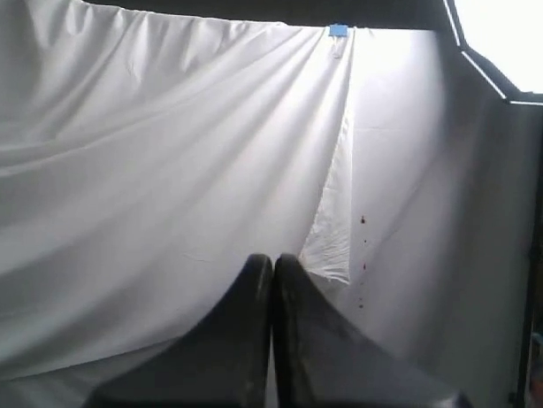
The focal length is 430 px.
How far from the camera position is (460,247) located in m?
1.198

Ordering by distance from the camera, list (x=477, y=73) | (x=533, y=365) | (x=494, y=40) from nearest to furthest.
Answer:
(x=494, y=40) < (x=477, y=73) < (x=533, y=365)

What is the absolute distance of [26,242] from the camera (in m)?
1.296

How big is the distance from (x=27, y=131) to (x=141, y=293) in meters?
0.576

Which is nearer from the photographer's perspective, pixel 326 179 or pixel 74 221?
pixel 326 179

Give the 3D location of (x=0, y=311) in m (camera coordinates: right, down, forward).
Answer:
(-0.810, 0.322, 1.322)

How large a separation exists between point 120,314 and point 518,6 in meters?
1.262

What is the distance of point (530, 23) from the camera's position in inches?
34.03

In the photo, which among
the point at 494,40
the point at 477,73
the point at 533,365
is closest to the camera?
the point at 494,40

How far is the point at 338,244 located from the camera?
119.5 cm

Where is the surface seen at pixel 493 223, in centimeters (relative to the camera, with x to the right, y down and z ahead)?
(59.1, 5.1, 118.2)

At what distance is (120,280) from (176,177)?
0.344 m

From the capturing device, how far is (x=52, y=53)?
1.234 meters

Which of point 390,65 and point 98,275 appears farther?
point 98,275

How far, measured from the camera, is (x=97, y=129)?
1249 mm

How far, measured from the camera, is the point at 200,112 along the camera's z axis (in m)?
1.223

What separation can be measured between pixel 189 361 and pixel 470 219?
1.251 meters

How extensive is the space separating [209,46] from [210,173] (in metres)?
0.355

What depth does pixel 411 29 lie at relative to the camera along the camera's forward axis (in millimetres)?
1185

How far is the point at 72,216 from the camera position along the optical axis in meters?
1.279

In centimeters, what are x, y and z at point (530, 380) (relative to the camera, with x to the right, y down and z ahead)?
(67.6, 45.9, 117.4)

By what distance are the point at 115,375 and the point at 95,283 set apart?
0.282 metres

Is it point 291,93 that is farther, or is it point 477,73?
point 291,93
